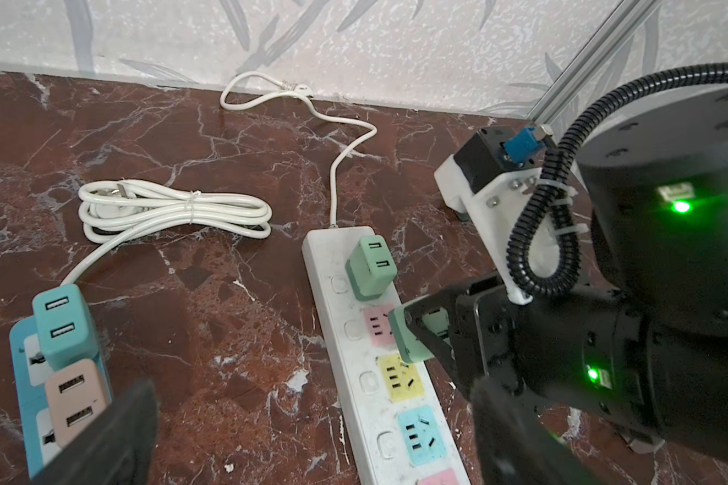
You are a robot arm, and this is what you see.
With respect to the fingertips, the teal plug at (63,325) shows up on the left side of the frame.
The sideways direction that takes the gripper away from the blue power strip at (23,377) is right.
To line the pink plug at (75,393) up with the gripper, the robot's other arm would have to move it in this image to the right.
